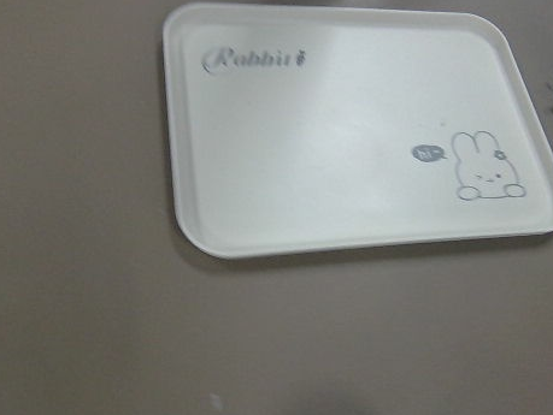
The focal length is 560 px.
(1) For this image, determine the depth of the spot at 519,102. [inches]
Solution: 19.2
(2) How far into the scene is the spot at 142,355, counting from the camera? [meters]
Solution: 0.353
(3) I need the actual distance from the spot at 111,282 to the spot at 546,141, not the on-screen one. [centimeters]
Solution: 36.4
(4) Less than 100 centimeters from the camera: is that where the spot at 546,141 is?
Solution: yes
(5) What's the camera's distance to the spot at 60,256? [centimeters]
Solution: 37.4
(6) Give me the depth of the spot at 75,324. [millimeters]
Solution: 356
